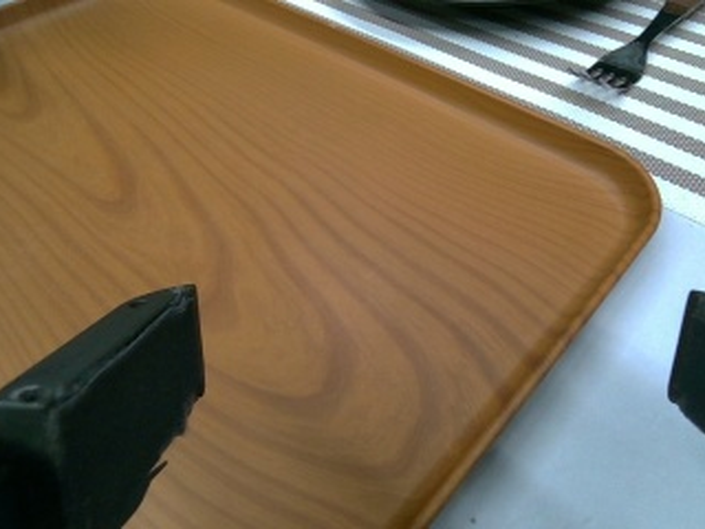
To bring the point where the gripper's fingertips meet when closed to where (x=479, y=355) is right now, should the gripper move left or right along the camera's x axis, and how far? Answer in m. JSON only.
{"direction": "right", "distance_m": 0.022}

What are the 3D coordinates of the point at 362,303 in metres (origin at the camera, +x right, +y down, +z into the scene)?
(0.004, 0.013, 0.160)

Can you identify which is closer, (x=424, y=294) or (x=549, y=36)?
(x=424, y=294)

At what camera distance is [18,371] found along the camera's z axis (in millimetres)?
160

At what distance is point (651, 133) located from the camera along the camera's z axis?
0.665 ft

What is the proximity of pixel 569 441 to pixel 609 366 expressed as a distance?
0.092 ft

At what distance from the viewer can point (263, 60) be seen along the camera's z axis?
0.858ft

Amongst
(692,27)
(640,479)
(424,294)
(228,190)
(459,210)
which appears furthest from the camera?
(692,27)

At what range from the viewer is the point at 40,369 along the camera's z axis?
0.210ft

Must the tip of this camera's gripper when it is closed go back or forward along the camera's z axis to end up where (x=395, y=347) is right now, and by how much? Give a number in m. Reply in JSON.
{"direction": "forward", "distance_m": 0.037}

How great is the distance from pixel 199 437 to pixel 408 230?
97mm

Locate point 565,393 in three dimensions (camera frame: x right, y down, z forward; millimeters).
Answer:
(63, 38, 136)

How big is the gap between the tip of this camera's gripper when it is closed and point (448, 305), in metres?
0.05

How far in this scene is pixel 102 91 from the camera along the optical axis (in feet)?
0.85

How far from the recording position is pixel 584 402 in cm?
13.4

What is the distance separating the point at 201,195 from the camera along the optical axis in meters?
0.20

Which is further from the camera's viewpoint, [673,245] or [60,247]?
[60,247]

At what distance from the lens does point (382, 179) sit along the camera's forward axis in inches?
7.68

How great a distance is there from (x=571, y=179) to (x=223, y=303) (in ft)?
0.46

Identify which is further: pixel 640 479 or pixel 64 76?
pixel 64 76

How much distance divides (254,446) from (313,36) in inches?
8.67

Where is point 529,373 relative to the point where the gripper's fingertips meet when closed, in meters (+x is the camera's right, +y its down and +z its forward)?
(0.036, 0.024, 0.027)

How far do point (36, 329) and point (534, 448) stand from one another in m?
0.17

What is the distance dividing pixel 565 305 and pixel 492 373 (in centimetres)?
3.5

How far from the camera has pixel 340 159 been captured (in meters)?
0.20

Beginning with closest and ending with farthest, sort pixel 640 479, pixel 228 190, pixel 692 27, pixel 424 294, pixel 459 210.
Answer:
pixel 640 479
pixel 424 294
pixel 459 210
pixel 228 190
pixel 692 27

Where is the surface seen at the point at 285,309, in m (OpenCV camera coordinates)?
(-0.022, 0.015, 0.162)
